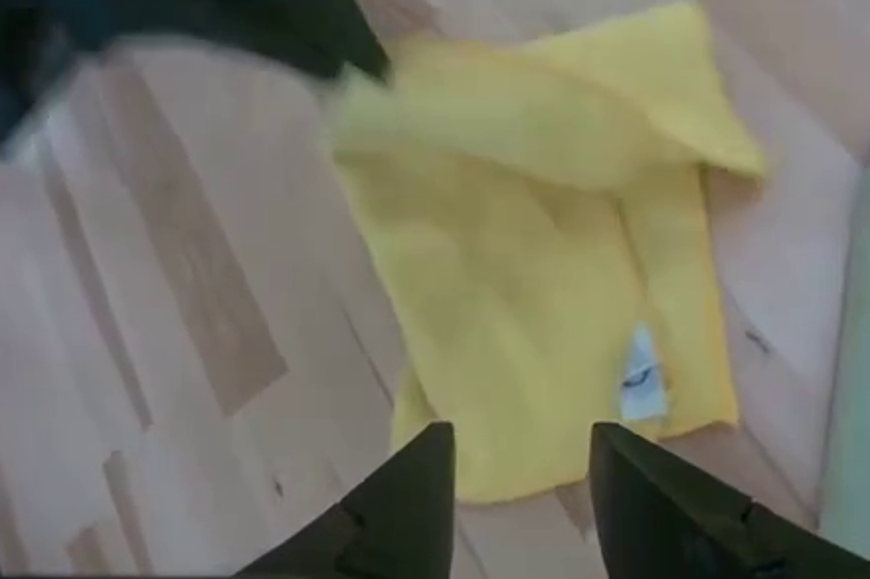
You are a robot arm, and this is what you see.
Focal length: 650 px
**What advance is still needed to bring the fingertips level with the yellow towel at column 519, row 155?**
The remaining forward travel before the fingers are even with the yellow towel at column 519, row 155 is 0.141 metres.

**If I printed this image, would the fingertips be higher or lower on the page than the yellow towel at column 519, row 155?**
In the image, the fingertips appear lower than the yellow towel at column 519, row 155.

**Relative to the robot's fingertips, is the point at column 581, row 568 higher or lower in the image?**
In the image, the point at column 581, row 568 appears lower than the robot's fingertips.

